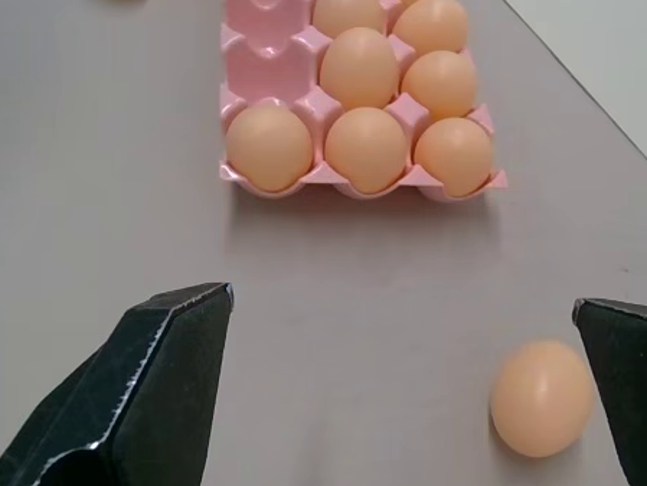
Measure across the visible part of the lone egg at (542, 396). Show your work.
Real span ≈ 4.5 cm
Edges: (542, 341), (542, 457)
Apparent span = 457 - 341 = 116 px
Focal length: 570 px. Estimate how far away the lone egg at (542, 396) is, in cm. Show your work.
Distance from the camera = focal length * real span / apparent span = 570 * 4.5 / 116 = 22.1 cm
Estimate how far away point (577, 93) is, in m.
0.384
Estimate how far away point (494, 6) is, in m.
0.431
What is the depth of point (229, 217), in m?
0.269
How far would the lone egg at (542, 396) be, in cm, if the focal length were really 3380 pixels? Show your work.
Distance from the camera = focal length * real span / apparent span = 3380 * 4.5 / 116 = 131.1 cm
